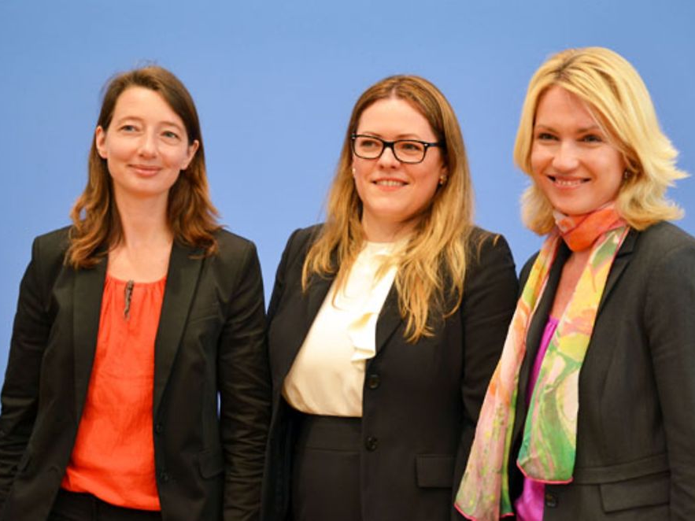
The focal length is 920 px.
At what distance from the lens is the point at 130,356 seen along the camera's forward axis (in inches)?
85.6

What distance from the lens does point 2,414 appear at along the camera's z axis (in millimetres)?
2300

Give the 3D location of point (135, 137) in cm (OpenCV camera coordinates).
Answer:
(-51, -30, 224)

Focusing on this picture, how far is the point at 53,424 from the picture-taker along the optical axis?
2.18 m

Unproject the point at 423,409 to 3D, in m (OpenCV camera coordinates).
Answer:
(0.17, 0.34, 2.09)

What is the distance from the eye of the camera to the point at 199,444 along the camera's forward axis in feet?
7.26

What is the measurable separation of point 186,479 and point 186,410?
0.16 meters

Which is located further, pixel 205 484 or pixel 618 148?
pixel 205 484

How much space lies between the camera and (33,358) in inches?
89.6

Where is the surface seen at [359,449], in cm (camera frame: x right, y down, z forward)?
(3, 44, 212)

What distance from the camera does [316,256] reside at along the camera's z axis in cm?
235

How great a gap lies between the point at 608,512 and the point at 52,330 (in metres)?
1.34

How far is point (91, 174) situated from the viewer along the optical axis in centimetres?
236

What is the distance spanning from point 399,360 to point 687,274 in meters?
0.68

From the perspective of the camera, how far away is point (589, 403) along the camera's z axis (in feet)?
5.85

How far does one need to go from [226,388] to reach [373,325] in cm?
42

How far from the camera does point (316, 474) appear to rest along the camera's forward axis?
216 centimetres

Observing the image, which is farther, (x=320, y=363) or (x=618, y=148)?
(x=320, y=363)

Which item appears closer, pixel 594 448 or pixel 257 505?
pixel 594 448

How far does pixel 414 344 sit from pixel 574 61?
2.34 feet

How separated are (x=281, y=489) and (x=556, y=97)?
112 centimetres
